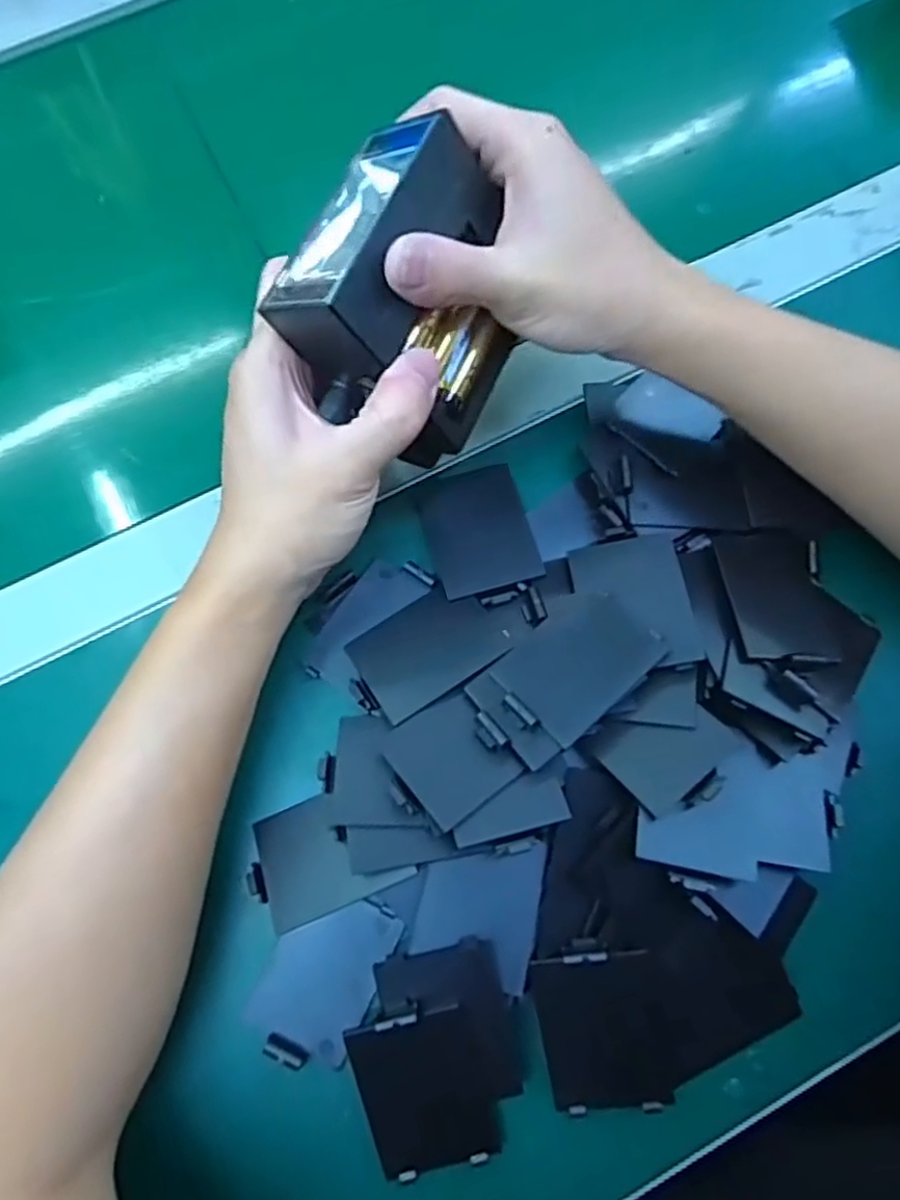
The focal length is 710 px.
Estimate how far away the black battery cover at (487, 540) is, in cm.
32.7
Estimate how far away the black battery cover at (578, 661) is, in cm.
29.0
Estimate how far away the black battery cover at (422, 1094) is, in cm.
26.4
